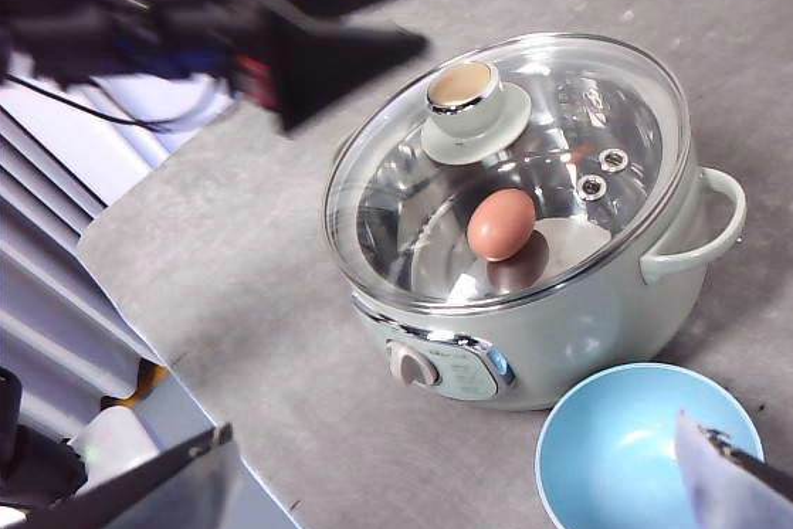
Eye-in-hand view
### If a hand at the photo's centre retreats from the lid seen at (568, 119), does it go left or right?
left

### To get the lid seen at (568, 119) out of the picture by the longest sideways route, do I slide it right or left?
left

